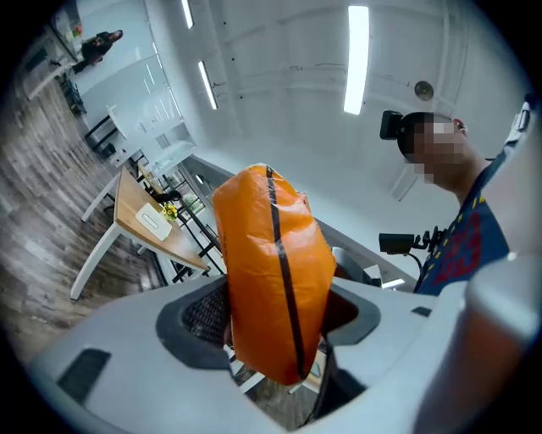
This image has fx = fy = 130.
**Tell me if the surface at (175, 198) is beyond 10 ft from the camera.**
No.

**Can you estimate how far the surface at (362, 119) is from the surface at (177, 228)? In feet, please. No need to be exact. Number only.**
10

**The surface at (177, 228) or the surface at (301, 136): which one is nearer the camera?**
surface at (177, 228)

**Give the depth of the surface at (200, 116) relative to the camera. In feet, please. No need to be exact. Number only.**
10

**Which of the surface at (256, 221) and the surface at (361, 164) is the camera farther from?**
surface at (361, 164)

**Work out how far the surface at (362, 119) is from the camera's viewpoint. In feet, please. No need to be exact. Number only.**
5

